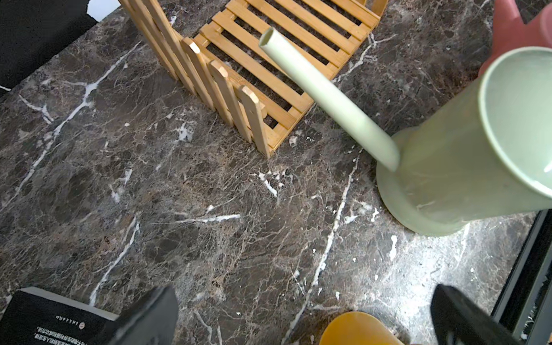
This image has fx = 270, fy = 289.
the spot at pixel (x=164, y=290) camera depth: 9.7 centimetres
distance from the spot at pixel (x=50, y=245) to the spot at pixel (x=301, y=224): 32.1 centimetres
the spot at pixel (x=380, y=232) distance to camera: 35.8 centimetres
the spot at pixel (x=488, y=0) distance to camera: 42.9 centimetres
more distant: the spot at pixel (x=301, y=224) or the spot at pixel (x=284, y=49): The spot at pixel (x=301, y=224)
farther from lens, the spot at pixel (x=444, y=332) or the spot at pixel (x=50, y=245): The spot at pixel (x=50, y=245)
